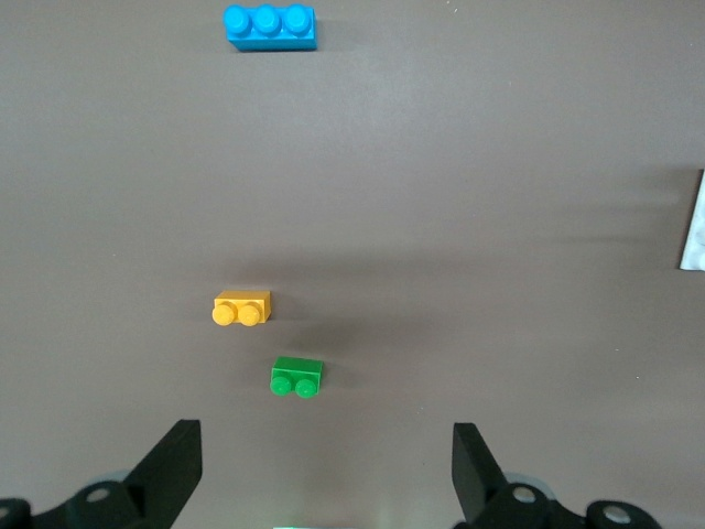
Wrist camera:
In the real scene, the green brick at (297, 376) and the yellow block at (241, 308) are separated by 112 millimetres, point to point.
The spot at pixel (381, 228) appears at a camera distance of 541 millimetres.
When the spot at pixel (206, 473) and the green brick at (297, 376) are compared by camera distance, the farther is the spot at pixel (206, 473).
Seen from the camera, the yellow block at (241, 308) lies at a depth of 530 millimetres.
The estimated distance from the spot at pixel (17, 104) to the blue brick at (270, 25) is 324 millimetres.
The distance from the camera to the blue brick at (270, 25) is 447 millimetres.
